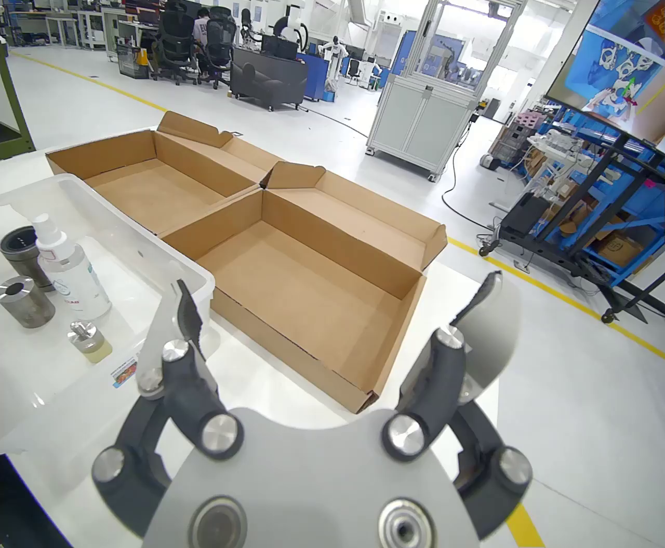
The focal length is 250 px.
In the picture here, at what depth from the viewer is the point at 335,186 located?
0.62 meters

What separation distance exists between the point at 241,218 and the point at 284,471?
0.43 m

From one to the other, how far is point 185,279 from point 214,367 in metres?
0.11

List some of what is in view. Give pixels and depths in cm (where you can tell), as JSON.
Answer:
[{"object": "tray", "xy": [199, 277], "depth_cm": 25.9}, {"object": "bottle", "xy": [69, 272], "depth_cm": 23.8}, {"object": "silver cylinder", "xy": [26, 304]}, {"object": "dark cylinder", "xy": [21, 249]}]

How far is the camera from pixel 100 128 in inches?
72.41

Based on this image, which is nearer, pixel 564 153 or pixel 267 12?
pixel 564 153

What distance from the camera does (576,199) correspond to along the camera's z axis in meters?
1.50

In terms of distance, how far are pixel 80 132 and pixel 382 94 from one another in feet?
8.28

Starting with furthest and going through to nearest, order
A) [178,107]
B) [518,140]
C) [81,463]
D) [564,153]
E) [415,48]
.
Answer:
1. [518,140]
2. [178,107]
3. [415,48]
4. [564,153]
5. [81,463]

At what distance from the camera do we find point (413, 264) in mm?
440

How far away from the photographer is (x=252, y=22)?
3.04 meters

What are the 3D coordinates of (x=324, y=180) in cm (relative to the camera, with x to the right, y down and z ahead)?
(-0.1, -21.1, 62.4)

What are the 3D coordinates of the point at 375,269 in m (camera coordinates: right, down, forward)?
(0.086, 0.008, 0.423)

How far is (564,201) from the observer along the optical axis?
5.549ft

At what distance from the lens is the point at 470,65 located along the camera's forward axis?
2.04 meters

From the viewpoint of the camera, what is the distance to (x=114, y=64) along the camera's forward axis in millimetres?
3319

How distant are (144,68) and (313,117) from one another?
225.3 centimetres
